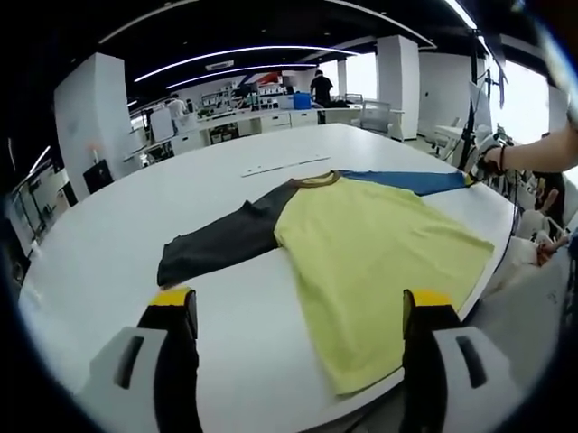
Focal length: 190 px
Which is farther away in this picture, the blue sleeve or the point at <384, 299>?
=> blue sleeve
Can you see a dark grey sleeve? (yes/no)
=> Yes.
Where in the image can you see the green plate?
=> Not in view.
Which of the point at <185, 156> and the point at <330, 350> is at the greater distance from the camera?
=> point at <185, 156>
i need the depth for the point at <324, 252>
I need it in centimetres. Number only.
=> 27.6
